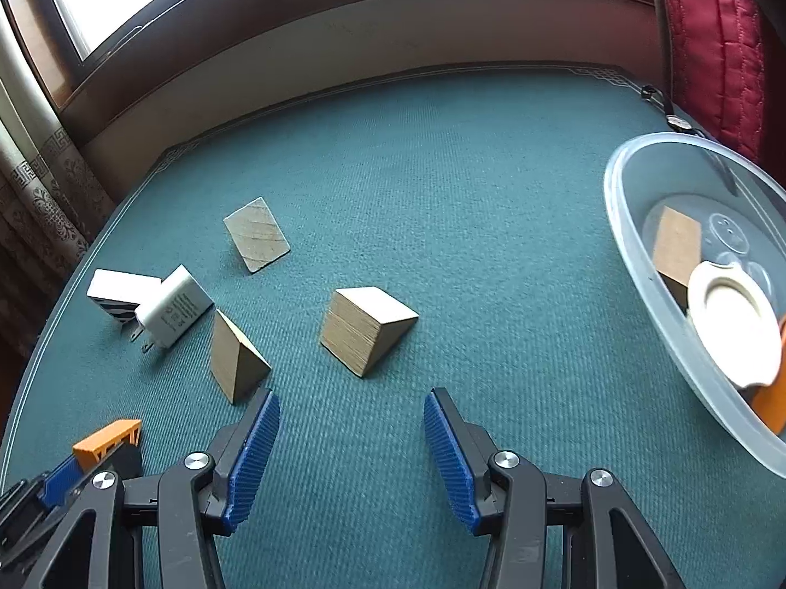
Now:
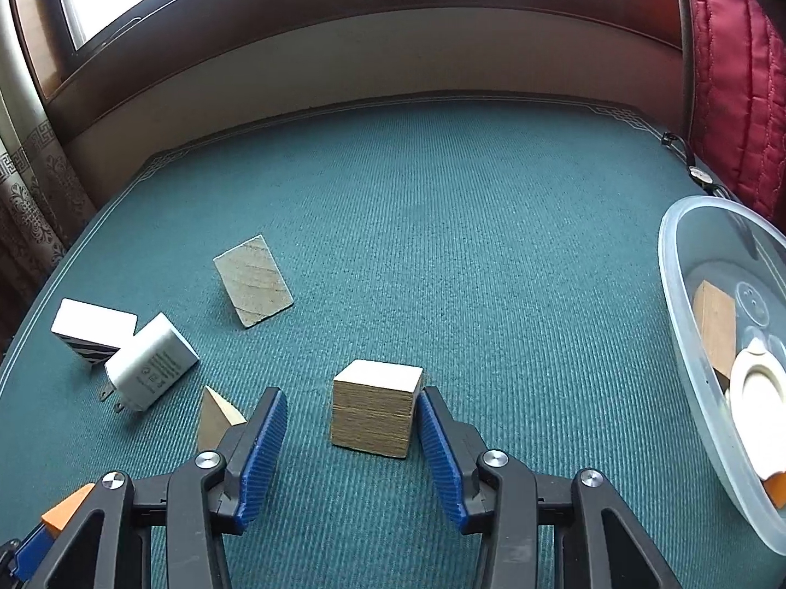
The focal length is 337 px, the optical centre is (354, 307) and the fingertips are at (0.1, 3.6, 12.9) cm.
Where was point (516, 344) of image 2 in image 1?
[473, 264]
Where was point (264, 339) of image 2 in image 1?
[266, 279]
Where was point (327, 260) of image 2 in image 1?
[318, 215]
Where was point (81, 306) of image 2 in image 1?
[112, 274]
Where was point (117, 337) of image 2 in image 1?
[144, 296]
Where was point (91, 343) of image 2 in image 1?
[121, 303]
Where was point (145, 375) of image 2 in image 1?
[168, 314]
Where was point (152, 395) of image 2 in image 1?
[174, 334]
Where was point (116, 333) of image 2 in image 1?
[142, 295]
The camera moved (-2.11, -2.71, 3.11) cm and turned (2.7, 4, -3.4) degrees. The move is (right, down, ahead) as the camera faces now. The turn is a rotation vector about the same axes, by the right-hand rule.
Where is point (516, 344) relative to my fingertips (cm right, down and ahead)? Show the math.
In image 1: (473, 264)
Lens distortion: too large to triangulate
Estimated depth ≈ 13.6 cm
Right of the camera ≈ 7.1 cm
Down from the camera ≈ 1.6 cm
From the fingertips = (right, down, depth) − fingertips = (7.1, 1.6, 13.6) − (0.1, 3.6, 12.9) = (7.0, -2.0, 0.7) cm
Between the fingers? no
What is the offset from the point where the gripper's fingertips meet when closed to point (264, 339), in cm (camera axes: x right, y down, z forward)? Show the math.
In image 1: (266, 279)
Lens distortion: small
Without the rotation = (266, 279) rotated by (-2.7, -4, 3.4) degrees = (242, 289)
Parallax in y = 289 − 339 = -50 px
Pixels from centre = 289 − 307 = -18 px
Depth = (focal length × move down − pixels from centre × move ahead) / parallax = (337 × (-2.71) − (-18) × 3.11) / (-50) = (-913.27 − (-55.98)) / (-50) = -857.29 / (-50) = 17.1 cm
Right of the camera = (x − centre x) × depth / focal length = (264 − 354) × 17.1 / 337 = -4.6 cm
Down from the camera = (y − centre y) × depth / focal length = (339 − 307) × 17.1 / 337 = 1.6 cm
From the fingertips = (right, down, depth) − fingertips = (-4.6, 1.6, 17.1) − (0.1, 3.6, 12.9) = (-4.7, -2.0, 4.2) cm
Between the fingers? no
